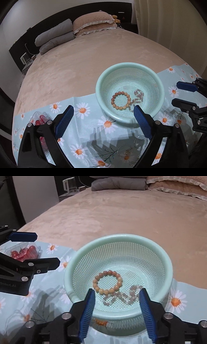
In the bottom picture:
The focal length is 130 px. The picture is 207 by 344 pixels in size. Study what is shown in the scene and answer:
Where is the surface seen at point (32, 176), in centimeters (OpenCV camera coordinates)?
(-116.2, -131.1, 145.8)

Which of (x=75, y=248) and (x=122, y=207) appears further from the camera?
(x=122, y=207)

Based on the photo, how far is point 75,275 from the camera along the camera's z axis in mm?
264

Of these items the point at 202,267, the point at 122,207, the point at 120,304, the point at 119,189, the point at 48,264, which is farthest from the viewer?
the point at 119,189

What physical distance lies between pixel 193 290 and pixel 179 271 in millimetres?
68

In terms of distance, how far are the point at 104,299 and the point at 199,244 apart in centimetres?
36.9

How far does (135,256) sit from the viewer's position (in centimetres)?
31.5

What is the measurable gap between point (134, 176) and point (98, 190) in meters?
0.402

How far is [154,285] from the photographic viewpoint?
263 millimetres

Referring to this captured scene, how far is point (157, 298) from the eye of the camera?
0.172 meters

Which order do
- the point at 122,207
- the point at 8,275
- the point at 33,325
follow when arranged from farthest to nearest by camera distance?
1. the point at 122,207
2. the point at 8,275
3. the point at 33,325

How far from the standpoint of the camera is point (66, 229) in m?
0.558

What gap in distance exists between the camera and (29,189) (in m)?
1.518

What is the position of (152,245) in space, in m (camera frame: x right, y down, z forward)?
(0.107, -0.032, 0.261)

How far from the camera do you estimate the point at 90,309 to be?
4.08 inches

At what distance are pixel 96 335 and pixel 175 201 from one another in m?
0.947

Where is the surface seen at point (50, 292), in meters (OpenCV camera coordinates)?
(-0.136, 0.083, 0.301)

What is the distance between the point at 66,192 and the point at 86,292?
186.4 cm

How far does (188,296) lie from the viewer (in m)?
0.224

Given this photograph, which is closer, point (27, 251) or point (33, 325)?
point (33, 325)

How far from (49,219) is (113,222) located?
450 millimetres

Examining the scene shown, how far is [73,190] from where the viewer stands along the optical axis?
160.4 cm

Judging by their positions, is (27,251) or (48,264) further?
(27,251)
